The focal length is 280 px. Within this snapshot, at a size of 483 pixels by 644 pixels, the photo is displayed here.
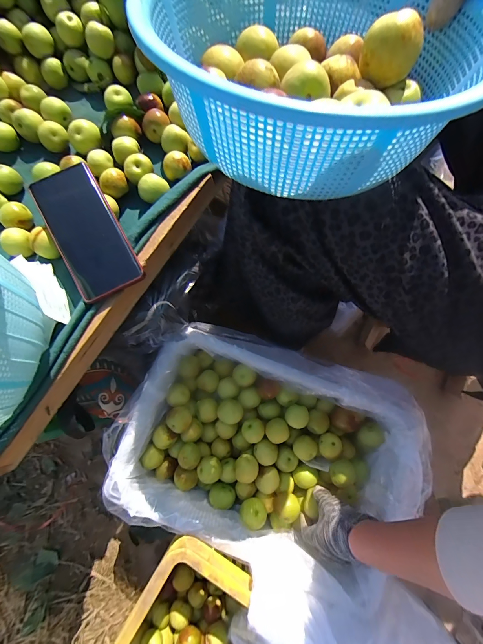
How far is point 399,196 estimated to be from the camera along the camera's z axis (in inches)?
10.55

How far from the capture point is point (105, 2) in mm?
384

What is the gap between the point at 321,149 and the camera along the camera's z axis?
6.82 inches

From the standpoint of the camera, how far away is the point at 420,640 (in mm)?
387

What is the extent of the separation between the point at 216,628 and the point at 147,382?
1.413 ft

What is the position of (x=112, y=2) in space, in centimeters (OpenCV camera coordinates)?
(-17.5, -43.3, 38.1)

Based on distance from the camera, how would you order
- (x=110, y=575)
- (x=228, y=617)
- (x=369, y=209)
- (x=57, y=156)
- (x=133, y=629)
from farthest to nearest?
(x=110, y=575)
(x=228, y=617)
(x=57, y=156)
(x=133, y=629)
(x=369, y=209)

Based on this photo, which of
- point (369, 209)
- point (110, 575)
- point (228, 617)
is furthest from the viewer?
point (110, 575)

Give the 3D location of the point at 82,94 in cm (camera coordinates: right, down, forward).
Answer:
(-24.0, -34.4, 42.5)

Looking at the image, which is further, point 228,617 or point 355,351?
point 355,351

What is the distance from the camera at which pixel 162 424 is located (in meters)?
0.489

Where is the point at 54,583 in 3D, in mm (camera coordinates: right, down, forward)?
(-393, 549, 590)

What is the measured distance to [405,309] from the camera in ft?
1.056

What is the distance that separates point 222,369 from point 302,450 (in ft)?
0.658

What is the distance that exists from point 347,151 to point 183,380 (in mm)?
433

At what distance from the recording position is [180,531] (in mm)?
403

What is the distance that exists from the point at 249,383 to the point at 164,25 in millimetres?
450

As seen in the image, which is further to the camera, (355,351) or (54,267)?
(355,351)

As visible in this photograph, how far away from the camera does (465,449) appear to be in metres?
0.645

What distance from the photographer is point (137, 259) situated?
34.2cm

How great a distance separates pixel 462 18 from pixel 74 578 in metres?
1.013

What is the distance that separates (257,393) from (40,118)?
0.524 metres
